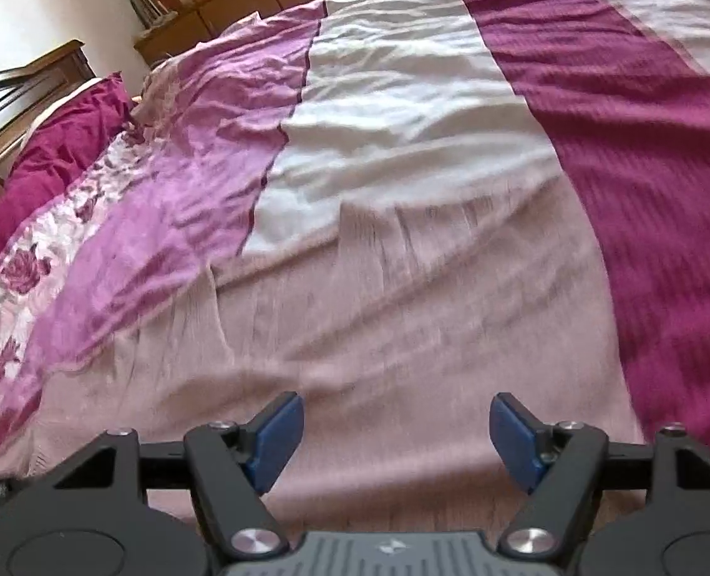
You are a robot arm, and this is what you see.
Find the distance between the surface at [382, 275] and the camera. [cm]
Answer: 31cm
How far away does the surface at [666, 464] sit from the point where this was shot (cm)?
Answer: 7cm
How long would a straight line from the surface at [666, 464] to the surface at [323, 512] be (cm)?
Answer: 17cm
Not the pixel distance, the real one: how far is the surface at [380, 132] from the surface at [579, 482] (cm)?
Answer: 42cm
How much is the distance from the surface at [79, 110] to the surface at [382, 275] (cm)?
Answer: 125cm
